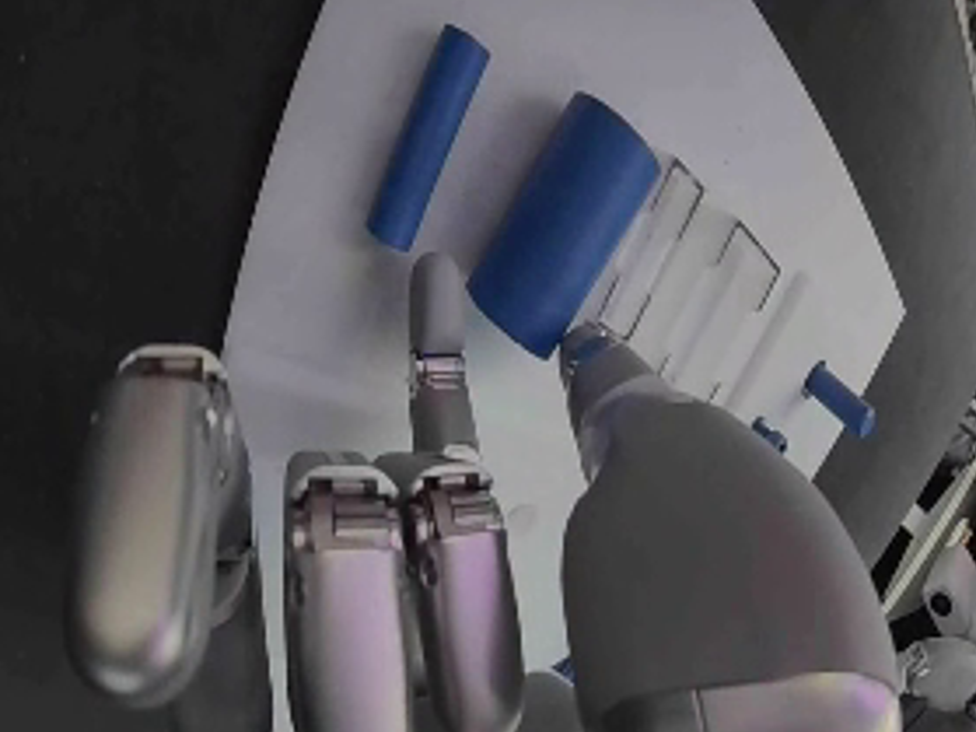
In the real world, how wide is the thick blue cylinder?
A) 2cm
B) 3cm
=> B
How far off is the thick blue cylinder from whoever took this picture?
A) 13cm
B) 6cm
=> A
